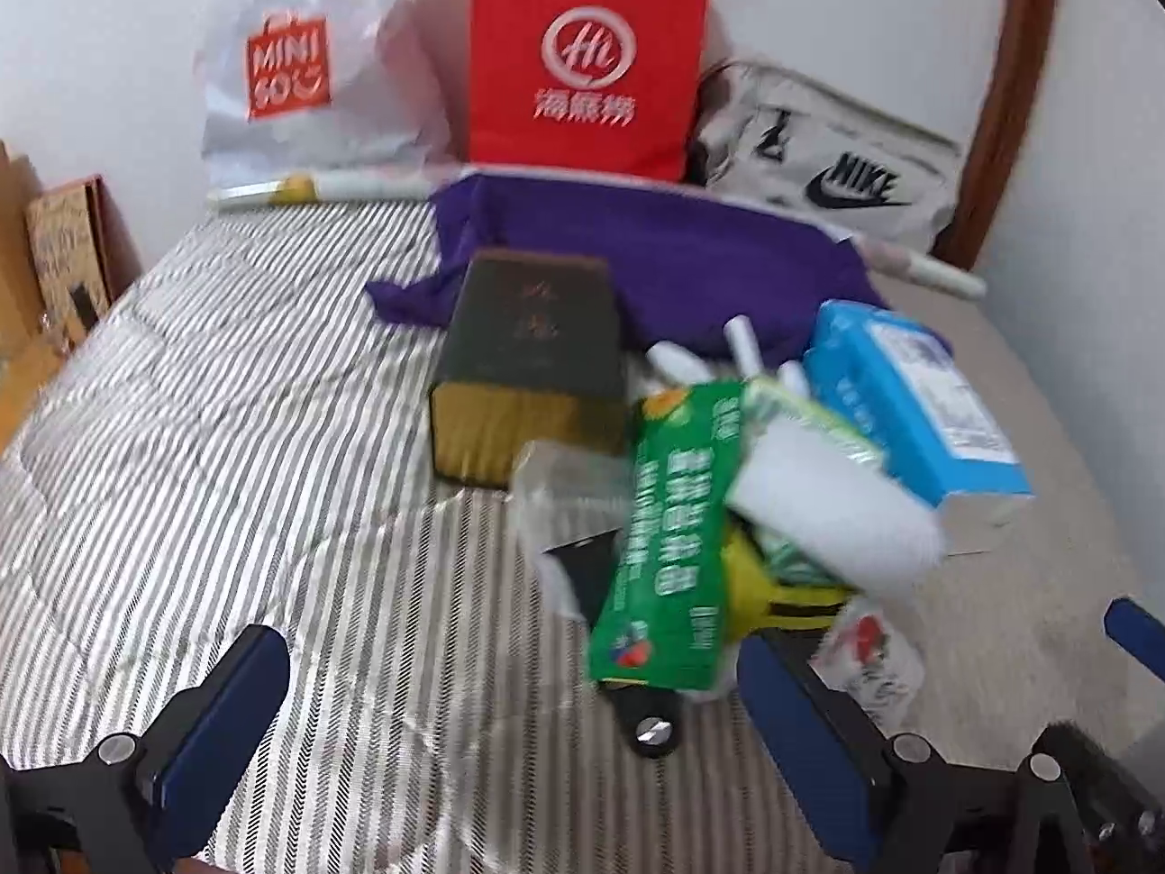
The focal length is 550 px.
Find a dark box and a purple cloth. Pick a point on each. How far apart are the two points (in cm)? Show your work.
Dark box: at (532, 363), depth: about 21.7 cm
Purple cloth: at (641, 255), depth: about 41.8 cm
Difference in the image plane: about 16.5 cm
Depth difference = 41.8 - 21.7 = 20.1 cm
Distance = sqrt(difference in the image plane^2 + depth difference^2) = sqrt(16.5^2 + 20.1^2) = 26.0 cm
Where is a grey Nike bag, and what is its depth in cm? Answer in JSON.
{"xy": [830, 165], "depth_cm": 44.2}
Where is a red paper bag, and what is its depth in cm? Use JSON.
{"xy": [587, 66], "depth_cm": 42.2}
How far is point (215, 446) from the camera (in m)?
0.262
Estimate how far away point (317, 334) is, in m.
0.330
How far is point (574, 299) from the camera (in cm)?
25.3
